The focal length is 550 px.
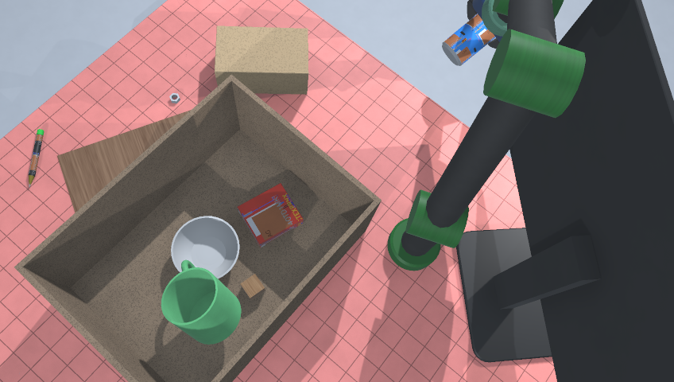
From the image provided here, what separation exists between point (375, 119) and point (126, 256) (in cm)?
49.8

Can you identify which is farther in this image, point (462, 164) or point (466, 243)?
point (466, 243)

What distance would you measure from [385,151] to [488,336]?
0.36m

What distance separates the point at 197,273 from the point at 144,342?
6.40 inches

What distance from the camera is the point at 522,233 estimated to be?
3.151 ft

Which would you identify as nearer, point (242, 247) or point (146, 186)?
point (146, 186)

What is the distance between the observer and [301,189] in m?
0.96

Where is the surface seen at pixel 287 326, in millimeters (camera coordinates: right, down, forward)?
(-80, 219, 882)

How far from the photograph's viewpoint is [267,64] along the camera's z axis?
956 mm

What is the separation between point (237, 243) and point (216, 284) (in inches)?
4.99

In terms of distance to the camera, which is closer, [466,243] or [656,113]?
[656,113]

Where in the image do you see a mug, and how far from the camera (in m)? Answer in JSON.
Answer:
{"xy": [195, 300], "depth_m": 0.842}

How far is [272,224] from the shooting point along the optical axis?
0.90 meters

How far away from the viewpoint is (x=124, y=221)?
864 millimetres

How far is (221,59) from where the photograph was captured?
0.95m

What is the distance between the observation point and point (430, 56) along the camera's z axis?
2.19 metres

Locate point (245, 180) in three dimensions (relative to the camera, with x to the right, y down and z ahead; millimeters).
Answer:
(-160, -19, 956)

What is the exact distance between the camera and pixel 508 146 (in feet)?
1.94

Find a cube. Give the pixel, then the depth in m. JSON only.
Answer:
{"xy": [253, 286], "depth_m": 0.868}

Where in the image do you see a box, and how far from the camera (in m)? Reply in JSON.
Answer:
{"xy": [264, 58], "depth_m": 0.959}
